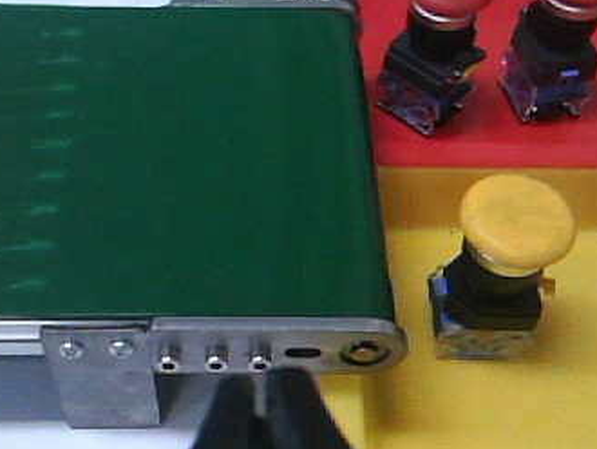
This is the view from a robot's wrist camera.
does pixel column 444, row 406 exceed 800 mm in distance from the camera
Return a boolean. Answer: false
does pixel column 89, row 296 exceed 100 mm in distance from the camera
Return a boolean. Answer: true
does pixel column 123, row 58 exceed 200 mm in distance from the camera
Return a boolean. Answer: true
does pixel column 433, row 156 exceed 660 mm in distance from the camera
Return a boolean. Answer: false
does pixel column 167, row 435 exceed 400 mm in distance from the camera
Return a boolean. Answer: false
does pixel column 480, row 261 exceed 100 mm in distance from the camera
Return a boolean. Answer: true
